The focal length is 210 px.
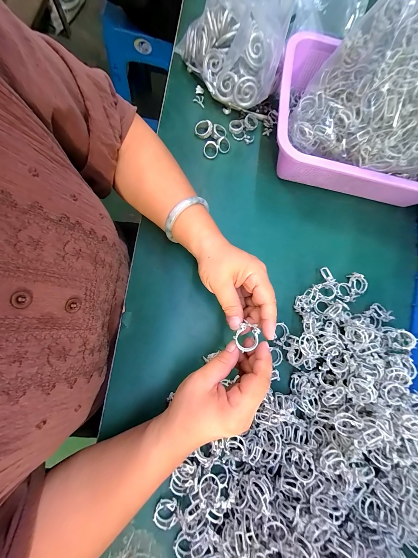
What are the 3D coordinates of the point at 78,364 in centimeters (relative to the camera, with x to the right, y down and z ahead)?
(-11.6, 7.6, 19.0)

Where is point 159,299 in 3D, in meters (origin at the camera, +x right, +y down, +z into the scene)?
(-0.071, 0.028, 0.302)

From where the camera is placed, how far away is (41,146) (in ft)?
0.552

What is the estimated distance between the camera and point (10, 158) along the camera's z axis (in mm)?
147

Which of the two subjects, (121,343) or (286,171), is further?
(286,171)

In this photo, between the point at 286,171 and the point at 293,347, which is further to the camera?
the point at 286,171

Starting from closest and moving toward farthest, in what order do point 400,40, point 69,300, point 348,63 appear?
1. point 69,300
2. point 400,40
3. point 348,63

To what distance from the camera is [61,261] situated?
0.177 m

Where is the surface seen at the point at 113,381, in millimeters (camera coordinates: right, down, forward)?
(-122, 131, 271)

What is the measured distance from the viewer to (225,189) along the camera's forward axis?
1.115 ft

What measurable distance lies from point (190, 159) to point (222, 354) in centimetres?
30.0

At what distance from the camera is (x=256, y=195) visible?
1.114 feet

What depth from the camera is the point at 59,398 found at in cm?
17.5

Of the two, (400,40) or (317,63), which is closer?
(400,40)

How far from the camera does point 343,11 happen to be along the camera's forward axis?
14.59 inches

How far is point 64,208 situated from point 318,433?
1.222 ft

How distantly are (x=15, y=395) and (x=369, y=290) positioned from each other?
1.465 feet

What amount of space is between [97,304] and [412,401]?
38.3 cm

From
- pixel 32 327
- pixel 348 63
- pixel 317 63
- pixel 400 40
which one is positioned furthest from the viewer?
pixel 317 63

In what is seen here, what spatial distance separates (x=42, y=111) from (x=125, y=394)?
29.7 centimetres

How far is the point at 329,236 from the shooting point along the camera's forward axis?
1.160 ft

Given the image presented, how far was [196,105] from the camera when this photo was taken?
36.1cm

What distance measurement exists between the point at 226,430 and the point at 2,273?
0.681 feet
